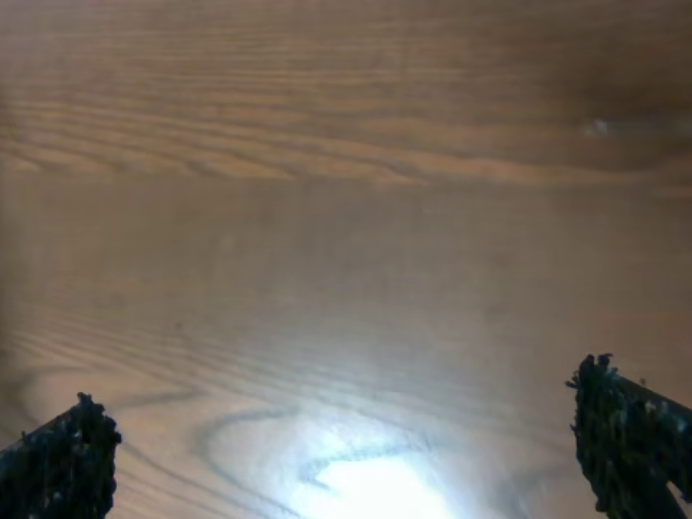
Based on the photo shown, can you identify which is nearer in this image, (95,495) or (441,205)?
(95,495)

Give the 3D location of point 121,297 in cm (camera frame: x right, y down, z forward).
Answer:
(-20.0, 3.4, 40.8)

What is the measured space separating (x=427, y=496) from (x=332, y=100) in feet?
0.995

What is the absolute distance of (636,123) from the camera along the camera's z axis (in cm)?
31.4

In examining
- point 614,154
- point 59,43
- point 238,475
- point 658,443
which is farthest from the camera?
point 59,43

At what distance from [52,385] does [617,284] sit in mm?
474

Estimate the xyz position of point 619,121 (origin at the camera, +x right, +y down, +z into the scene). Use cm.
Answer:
(18.2, -9.2, 31.7)

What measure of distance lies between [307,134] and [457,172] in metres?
0.121

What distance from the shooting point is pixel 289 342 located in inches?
14.38

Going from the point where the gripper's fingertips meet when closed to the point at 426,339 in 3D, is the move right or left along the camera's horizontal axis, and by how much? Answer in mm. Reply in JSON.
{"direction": "right", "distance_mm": 61}

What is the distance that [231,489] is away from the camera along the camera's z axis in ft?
1.211

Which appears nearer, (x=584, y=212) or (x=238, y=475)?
(x=584, y=212)

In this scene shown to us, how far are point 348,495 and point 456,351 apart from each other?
0.134 meters

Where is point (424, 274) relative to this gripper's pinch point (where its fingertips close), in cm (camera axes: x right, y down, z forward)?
(6.1, -2.3, 24.8)

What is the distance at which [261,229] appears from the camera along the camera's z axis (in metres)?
0.378

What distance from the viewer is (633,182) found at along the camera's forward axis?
1.025ft

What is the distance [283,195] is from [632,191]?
0.246 meters

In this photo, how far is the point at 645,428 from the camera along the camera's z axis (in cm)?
7.5

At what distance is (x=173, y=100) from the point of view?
408 mm

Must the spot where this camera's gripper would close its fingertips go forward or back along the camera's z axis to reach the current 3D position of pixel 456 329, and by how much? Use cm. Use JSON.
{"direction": "forward", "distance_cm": 24.0}

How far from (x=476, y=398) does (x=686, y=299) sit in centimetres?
14.5

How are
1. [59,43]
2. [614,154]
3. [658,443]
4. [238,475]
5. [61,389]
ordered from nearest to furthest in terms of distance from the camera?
[658,443]
[614,154]
[238,475]
[61,389]
[59,43]

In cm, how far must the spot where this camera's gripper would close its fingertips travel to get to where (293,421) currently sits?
28.3

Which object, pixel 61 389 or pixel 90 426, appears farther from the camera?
pixel 61 389

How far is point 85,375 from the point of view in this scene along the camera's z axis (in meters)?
0.412

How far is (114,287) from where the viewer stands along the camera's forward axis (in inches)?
16.16

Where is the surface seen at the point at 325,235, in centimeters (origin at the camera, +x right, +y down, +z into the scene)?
(-1.7, -1.8, 36.4)
